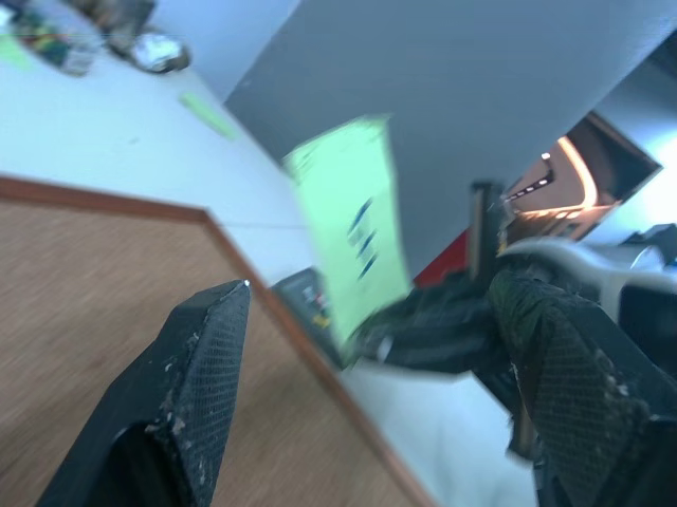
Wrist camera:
Query: How far into the scene is the point at (433, 464), counting from the camera? (in centimetres) Format: JSON
Result: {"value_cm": 33.3}
Query: Find how much deeper the point at (296, 288) is than the point at (388, 319) in this image. (in centimetres) Format: JSON
Result: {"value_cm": 22.6}
Query: Could you estimate how far the point at (412, 350) is from the camera? (in centimetres) Format: JSON
Result: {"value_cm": 12.7}
Query: What's the z-distance of the point at (317, 186) from the camera? (in centimetres) Format: JSON
Result: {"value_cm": 13.3}
